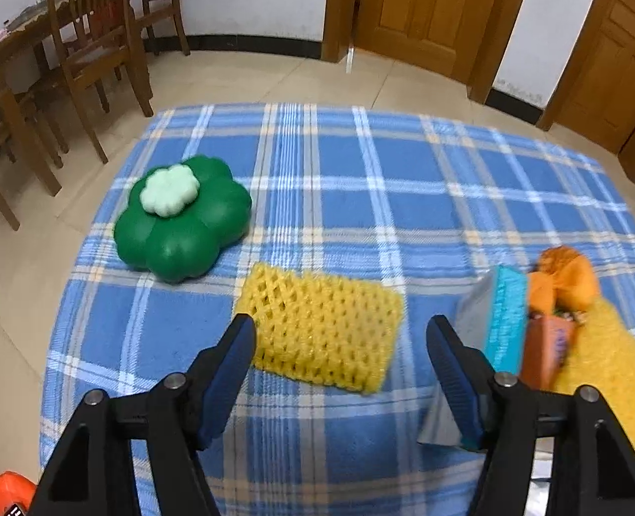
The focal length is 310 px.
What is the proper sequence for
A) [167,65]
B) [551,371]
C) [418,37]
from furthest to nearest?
[167,65] → [418,37] → [551,371]

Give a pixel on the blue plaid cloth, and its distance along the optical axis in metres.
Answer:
[348, 188], 0.219 metres

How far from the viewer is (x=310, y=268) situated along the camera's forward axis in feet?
0.602

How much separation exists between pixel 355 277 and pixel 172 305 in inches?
4.36

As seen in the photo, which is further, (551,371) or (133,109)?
(133,109)

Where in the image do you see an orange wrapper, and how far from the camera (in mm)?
(565, 278), 139 mm

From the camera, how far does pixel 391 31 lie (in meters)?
1.460

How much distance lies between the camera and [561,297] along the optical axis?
5.40 inches

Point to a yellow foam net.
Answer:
[324,338]

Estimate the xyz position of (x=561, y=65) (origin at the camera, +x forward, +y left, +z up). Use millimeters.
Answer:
(975, -1263, 999)

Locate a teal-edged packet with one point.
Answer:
[503,318]

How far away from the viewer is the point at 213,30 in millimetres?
1514

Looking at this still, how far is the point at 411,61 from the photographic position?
1556 millimetres

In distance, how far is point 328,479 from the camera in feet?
0.400

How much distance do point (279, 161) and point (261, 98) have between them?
1277 mm

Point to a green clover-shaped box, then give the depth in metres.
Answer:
(181,219), 0.167 metres

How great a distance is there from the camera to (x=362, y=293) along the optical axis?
15.6 centimetres

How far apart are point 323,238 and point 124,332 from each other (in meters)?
0.140

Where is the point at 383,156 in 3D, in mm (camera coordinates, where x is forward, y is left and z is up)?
(240, -54, 84)

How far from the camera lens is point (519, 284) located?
0.122m

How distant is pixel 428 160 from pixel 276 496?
26.3cm

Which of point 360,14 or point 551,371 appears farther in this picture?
point 360,14
